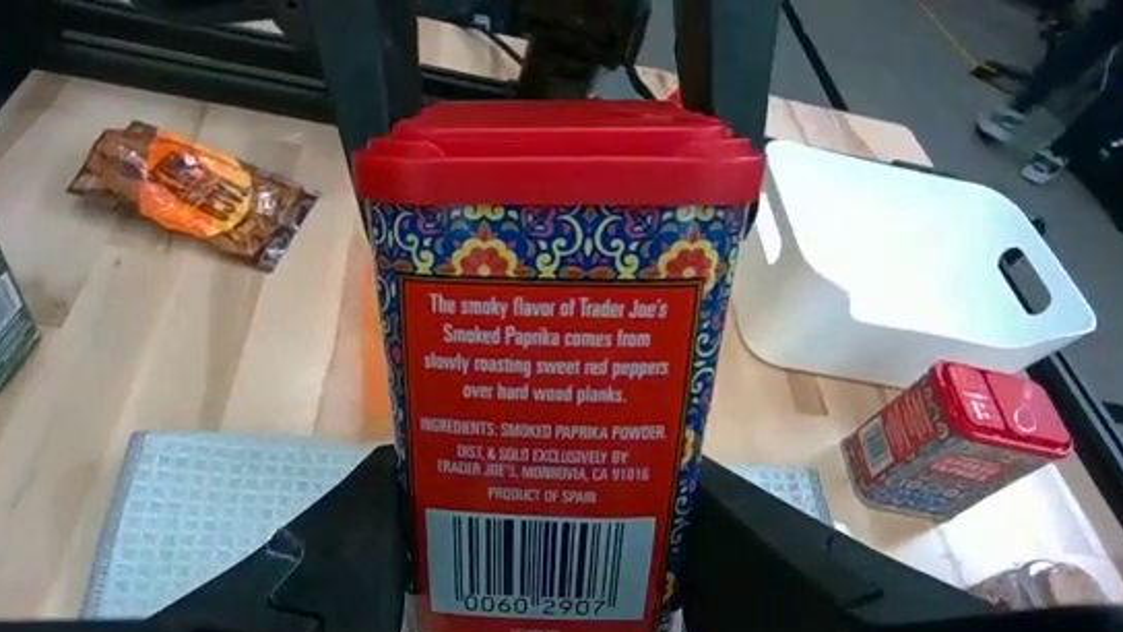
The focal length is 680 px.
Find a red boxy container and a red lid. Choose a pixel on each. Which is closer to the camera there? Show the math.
Red boxy container: pixel (967, 432), depth ≈ 32.6 cm
Red lid: pixel (550, 153), depth ≈ 7.0 cm
Compare the depths: 7.0 < 32.6
Closer: red lid
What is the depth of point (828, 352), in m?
0.418
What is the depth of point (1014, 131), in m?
2.845
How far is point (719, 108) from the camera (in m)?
0.097
